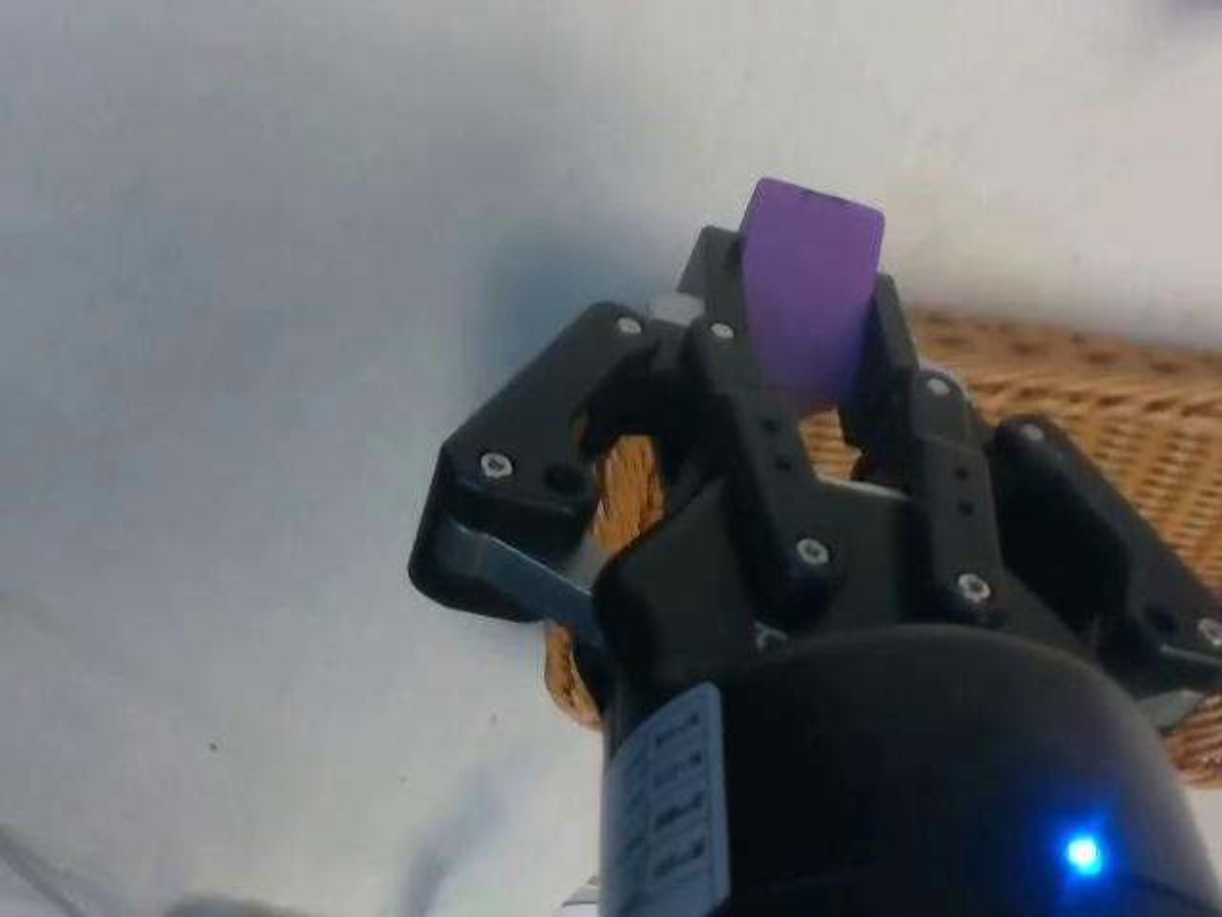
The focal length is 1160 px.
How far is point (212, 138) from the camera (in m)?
0.353
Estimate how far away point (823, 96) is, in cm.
34.8
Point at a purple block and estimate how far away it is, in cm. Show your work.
Location: (810, 283)
Edges: (741, 282), (867, 308)
Size in pixels = sqrt((867 - 741)^2 + (308 - 282)^2) = 129 px
Actual size ≈ 2.4 cm
Depth = focal length * actual size / size in pixels = 1160 * 2.4 / 129 = 21.6 cm
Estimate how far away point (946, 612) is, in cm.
13.6
